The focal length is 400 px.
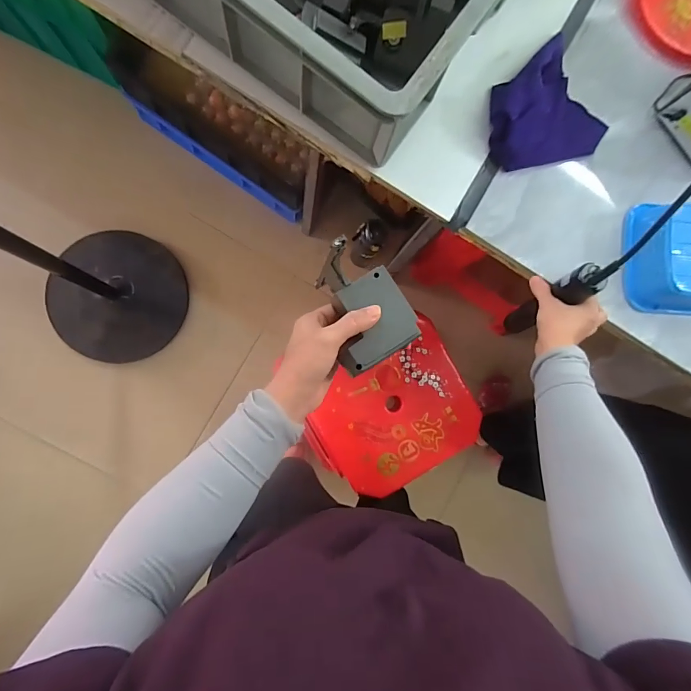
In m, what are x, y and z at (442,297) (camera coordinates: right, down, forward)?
(0.303, -0.150, 1.243)

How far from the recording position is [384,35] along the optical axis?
1.525 feet

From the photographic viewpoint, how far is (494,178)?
0.53m

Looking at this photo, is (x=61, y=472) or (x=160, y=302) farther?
(x=61, y=472)

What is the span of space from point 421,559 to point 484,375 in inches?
41.28

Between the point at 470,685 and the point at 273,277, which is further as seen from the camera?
the point at 273,277

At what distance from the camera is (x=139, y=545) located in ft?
0.92

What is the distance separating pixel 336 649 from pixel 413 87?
1.483 feet

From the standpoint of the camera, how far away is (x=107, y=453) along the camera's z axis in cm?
115.4

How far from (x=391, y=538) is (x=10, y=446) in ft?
5.81

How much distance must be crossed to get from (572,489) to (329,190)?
1014 mm

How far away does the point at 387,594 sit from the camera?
0.798 feet

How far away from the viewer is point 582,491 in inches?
14.00

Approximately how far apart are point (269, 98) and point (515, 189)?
0.34 meters

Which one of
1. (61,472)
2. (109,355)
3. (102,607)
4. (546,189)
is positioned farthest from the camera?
(61,472)

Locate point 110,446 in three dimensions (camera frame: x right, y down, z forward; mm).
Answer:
(-682, 294, 1156)

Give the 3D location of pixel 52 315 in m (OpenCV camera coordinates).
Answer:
(-0.819, -0.084, 1.116)

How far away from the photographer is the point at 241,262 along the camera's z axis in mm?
1231

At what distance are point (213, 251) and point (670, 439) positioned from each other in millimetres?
1186

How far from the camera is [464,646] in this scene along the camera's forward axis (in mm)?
206

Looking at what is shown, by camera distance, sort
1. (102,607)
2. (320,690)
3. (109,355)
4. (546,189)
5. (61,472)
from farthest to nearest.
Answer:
(61,472) > (109,355) > (546,189) > (102,607) > (320,690)

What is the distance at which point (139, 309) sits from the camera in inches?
44.79

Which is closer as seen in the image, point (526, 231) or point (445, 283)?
point (526, 231)
